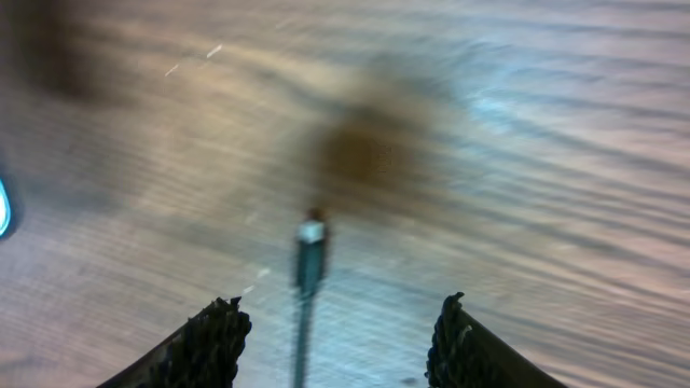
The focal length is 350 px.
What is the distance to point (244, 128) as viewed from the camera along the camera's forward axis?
0.442 ft

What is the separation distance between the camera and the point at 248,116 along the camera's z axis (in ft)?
0.44

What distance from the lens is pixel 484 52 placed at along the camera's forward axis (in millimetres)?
116

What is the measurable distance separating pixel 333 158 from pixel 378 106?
2.5cm

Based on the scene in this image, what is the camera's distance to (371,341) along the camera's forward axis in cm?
13.9

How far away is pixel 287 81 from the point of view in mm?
129

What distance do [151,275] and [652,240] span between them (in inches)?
7.58

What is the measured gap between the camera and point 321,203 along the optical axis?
134 millimetres

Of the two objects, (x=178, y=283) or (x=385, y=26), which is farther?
(x=178, y=283)

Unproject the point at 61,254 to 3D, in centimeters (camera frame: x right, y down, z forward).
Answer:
(-12.9, 2.9, 16.0)

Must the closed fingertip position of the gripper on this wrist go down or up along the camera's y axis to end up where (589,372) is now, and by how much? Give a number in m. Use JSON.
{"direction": "down", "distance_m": 0.031}

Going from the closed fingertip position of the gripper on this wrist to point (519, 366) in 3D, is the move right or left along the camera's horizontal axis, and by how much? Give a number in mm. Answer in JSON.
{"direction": "right", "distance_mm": 31}

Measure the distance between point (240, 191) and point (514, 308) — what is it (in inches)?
4.44

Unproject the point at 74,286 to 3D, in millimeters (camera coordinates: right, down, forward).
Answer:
(-124, 44, 161)

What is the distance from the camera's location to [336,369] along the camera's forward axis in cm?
14.4

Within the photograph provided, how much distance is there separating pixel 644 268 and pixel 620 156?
4.0cm

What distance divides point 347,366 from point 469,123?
107 millimetres

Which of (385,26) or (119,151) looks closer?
(385,26)

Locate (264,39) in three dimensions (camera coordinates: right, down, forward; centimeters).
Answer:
(-2.8, -5.6, 12.8)

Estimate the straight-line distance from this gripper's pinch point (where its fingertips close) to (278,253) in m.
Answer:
0.05

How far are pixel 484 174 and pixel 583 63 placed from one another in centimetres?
4.6

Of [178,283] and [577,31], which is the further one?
[178,283]

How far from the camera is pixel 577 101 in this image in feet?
0.37

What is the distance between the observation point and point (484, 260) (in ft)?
0.42

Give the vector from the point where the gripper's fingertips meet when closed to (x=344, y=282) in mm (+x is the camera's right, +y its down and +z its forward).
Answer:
(1, 1, 43)
